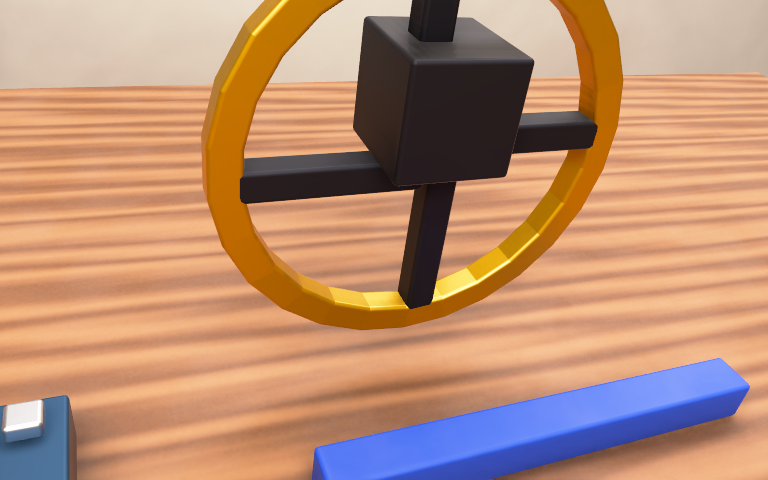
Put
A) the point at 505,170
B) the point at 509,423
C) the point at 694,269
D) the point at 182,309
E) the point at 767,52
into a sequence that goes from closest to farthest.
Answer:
the point at 505,170, the point at 509,423, the point at 182,309, the point at 694,269, the point at 767,52

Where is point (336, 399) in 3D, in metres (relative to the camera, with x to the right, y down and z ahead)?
(-0.023, 0.077, 0.326)

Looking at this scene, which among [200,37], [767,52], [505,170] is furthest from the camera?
[767,52]

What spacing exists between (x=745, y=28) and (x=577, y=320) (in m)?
2.35

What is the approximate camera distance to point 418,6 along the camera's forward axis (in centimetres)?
24.7

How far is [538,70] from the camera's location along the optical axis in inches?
82.91

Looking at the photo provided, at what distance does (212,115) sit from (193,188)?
243 millimetres

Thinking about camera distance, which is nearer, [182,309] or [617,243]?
[182,309]

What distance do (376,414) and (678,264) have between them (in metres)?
0.26

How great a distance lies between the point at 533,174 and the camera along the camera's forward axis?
1.811 ft

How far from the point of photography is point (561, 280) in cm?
43.2

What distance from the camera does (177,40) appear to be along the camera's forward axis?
1669 mm

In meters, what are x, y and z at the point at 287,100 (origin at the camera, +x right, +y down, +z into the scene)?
(-0.088, -0.127, 0.617)

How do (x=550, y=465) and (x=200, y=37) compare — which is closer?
(x=550, y=465)

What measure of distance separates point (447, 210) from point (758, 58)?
101.10 inches

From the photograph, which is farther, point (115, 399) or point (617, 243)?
point (617, 243)

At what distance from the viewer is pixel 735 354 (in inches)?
15.39

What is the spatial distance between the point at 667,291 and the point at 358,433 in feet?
0.78

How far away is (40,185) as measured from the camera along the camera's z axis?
451mm

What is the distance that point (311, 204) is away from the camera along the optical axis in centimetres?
47.2

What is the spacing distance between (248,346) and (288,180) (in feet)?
0.40

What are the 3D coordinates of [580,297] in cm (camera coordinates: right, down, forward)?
(12.1, 3.6, 41.9)

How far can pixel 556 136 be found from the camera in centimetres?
29.8
